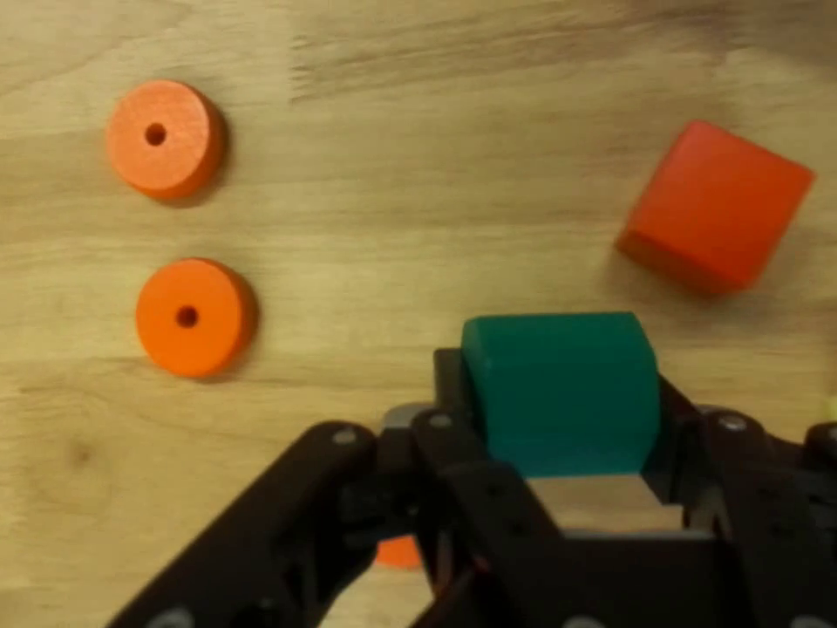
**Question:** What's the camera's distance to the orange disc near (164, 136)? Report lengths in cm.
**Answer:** 20.4

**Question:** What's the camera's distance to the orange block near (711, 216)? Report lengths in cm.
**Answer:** 15.5

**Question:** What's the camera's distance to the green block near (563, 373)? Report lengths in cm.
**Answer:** 14.0

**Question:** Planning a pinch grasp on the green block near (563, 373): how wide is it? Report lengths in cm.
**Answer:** 3.8

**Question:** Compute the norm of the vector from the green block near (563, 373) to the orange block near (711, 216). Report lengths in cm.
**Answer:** 5.6

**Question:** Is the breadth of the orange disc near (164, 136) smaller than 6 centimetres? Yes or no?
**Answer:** yes

